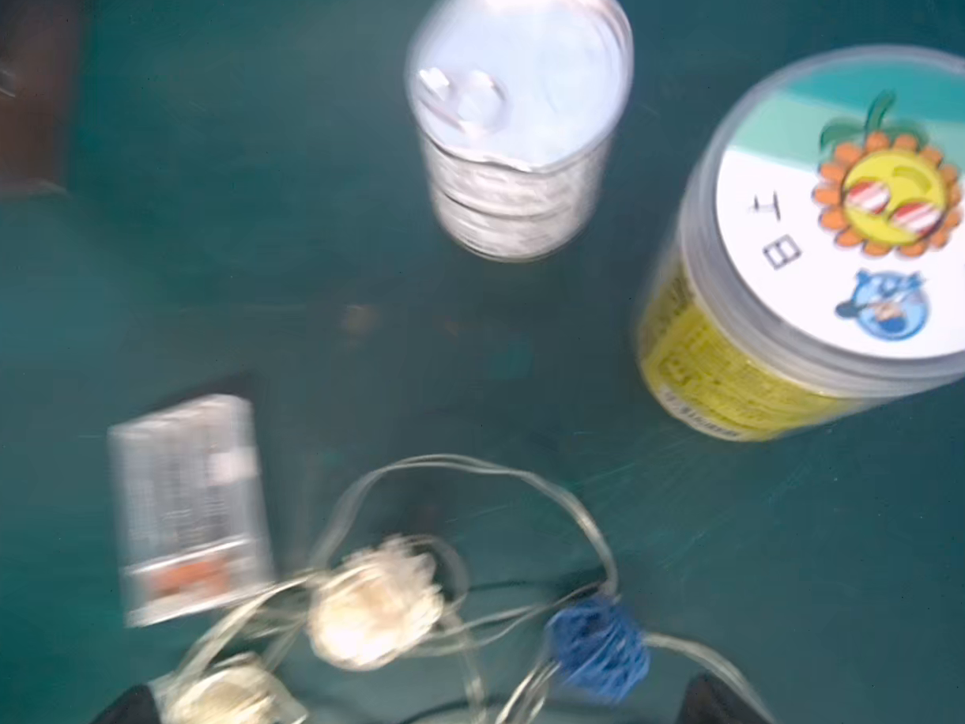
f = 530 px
Query: How wide is the blue ball near (599, 650), for grasping purposes? Roughly is fine.
Result: 0.03 m.
